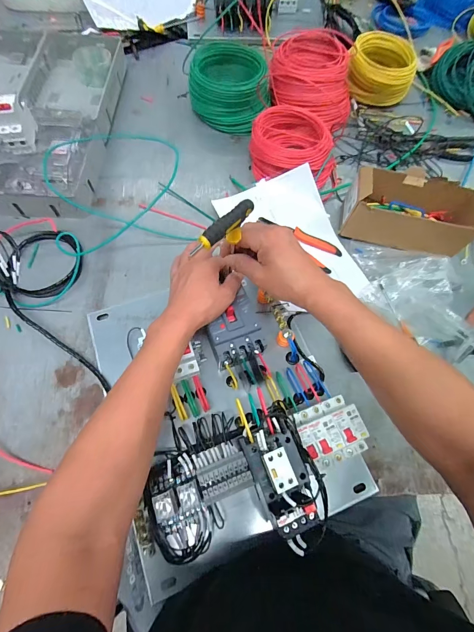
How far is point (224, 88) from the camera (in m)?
0.651
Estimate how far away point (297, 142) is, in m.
0.627
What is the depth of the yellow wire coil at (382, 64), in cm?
77.6
